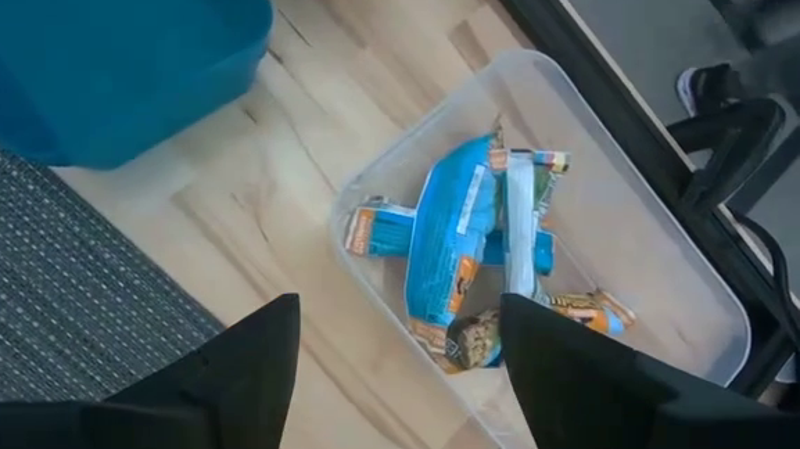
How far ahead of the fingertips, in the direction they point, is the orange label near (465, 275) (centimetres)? 11.2
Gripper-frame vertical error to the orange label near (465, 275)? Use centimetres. down: 4.5
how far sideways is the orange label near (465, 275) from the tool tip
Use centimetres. right: 4.4
